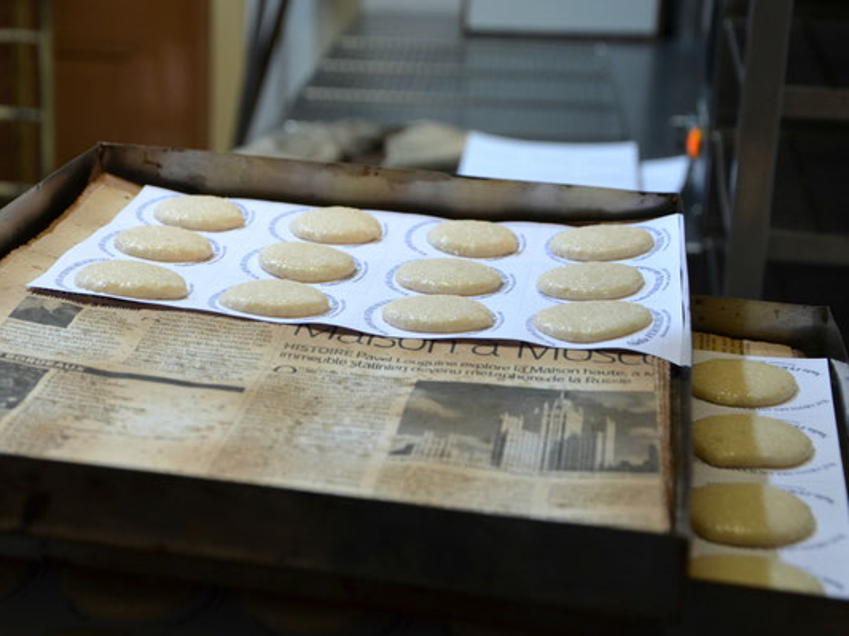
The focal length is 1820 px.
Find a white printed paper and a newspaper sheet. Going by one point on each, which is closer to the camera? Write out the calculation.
White printed paper: at (384, 263), depth: about 89.1 cm
Newspaper sheet: at (269, 399), depth: about 72.6 cm
Depths: 72.6 < 89.1
Closer: newspaper sheet
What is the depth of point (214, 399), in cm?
72.3
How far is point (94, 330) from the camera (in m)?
0.778
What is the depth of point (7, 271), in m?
0.816
